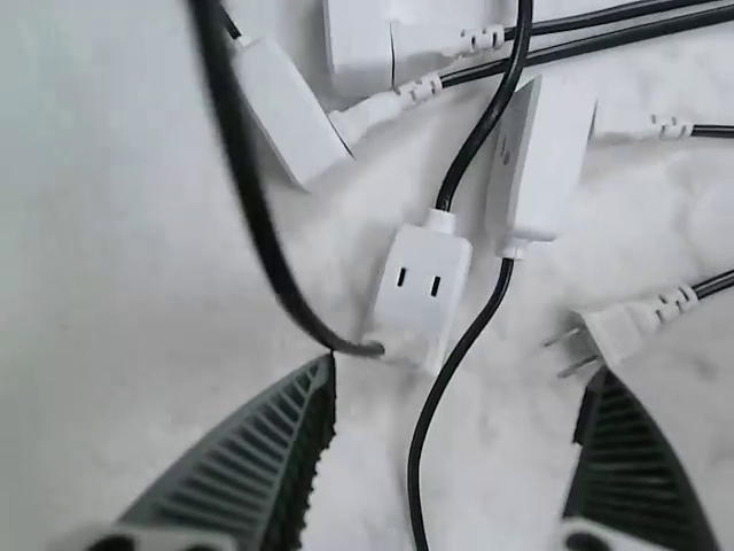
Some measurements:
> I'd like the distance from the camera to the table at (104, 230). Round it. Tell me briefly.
Close to 21 centimetres.
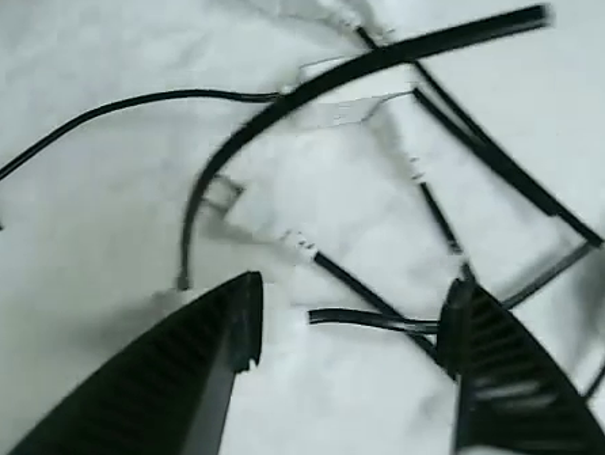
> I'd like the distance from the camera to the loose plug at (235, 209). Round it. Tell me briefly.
Close to 25 centimetres.
